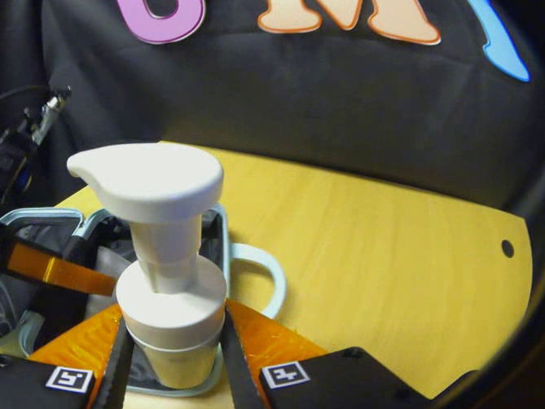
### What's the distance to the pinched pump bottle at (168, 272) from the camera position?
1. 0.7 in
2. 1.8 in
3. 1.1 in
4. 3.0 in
4

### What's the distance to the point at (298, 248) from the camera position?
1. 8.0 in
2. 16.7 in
2

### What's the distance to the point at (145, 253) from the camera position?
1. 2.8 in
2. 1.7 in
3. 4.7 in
1

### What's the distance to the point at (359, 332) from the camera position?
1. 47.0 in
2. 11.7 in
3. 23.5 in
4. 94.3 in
2

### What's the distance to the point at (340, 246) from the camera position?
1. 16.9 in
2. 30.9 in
1

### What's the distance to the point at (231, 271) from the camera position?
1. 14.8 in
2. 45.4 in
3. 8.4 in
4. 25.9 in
1

